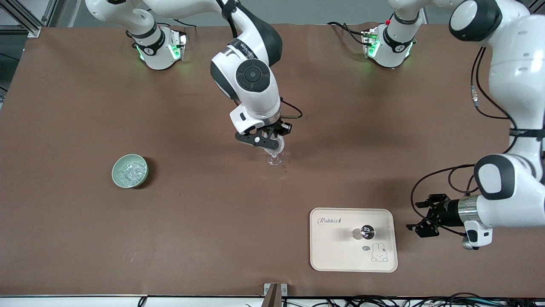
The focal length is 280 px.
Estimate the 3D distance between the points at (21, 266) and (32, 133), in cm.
53.8
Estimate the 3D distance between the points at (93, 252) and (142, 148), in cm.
42.1
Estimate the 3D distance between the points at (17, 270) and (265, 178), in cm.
94.3
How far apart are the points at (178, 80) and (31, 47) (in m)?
0.77
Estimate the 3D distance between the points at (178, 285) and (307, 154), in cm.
67.4
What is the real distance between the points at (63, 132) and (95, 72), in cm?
31.1
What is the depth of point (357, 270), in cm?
97.6
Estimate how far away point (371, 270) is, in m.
0.98
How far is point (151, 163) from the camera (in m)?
1.14
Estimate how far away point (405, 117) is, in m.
1.19
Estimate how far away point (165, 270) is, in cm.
99.4
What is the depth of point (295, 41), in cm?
132.8
